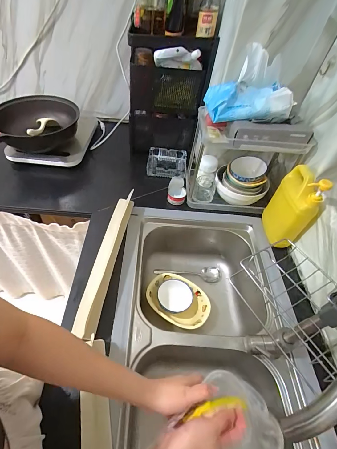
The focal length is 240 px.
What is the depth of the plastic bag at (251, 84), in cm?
59.9
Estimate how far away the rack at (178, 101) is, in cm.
85.5
